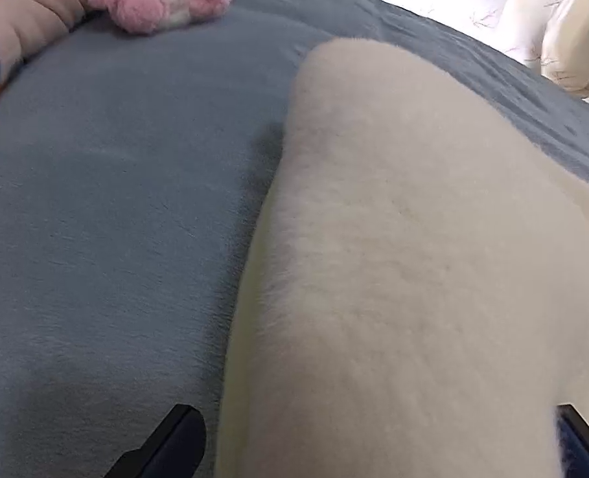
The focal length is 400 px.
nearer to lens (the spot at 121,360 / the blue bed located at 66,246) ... The spot at 121,360.
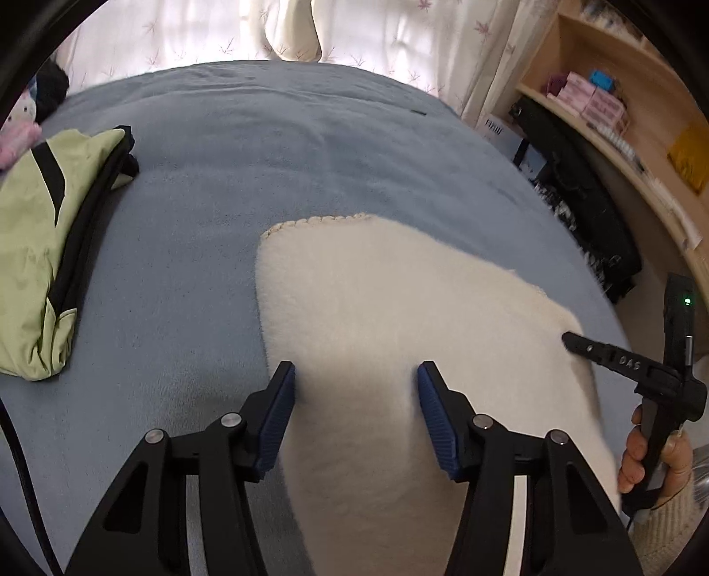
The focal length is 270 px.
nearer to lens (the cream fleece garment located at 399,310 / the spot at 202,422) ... The spot at 202,422.
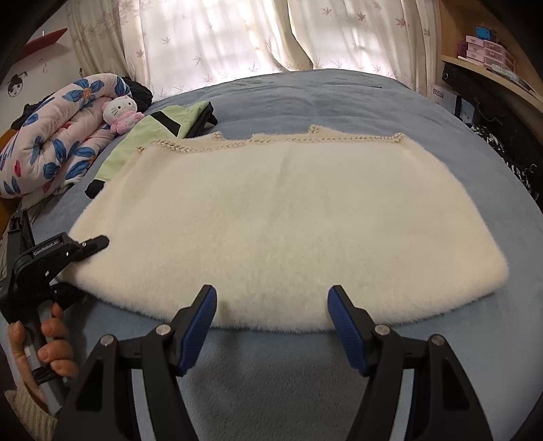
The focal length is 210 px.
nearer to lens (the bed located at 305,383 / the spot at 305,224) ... The bed located at 305,383.
